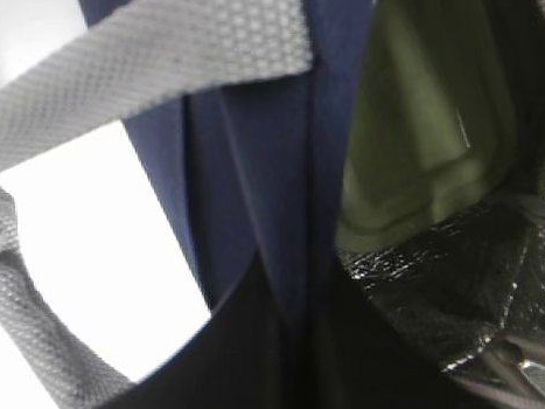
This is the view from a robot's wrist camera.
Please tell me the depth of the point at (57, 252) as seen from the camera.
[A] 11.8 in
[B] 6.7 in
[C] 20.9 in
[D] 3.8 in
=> A
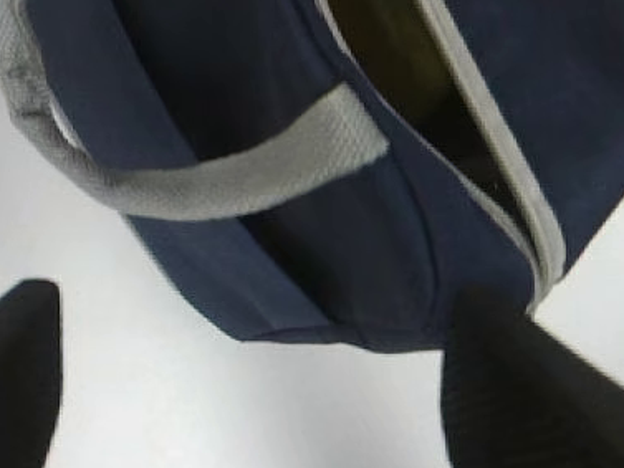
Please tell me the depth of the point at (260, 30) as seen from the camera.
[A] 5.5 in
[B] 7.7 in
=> B
